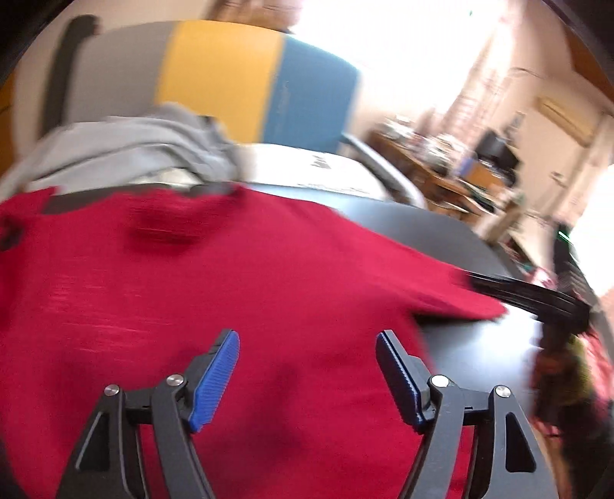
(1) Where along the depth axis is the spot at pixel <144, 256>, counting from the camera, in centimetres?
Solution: 18.6 centimetres
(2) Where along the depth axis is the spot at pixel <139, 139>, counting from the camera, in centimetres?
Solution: 40.4 centimetres
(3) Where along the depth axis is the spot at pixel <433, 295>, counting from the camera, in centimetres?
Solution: 26.9 centimetres
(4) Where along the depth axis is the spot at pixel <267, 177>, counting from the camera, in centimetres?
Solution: 59.2 centimetres
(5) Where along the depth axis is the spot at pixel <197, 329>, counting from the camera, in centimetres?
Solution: 16.4 centimetres
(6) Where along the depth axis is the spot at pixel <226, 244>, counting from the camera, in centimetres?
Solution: 22.7 centimetres
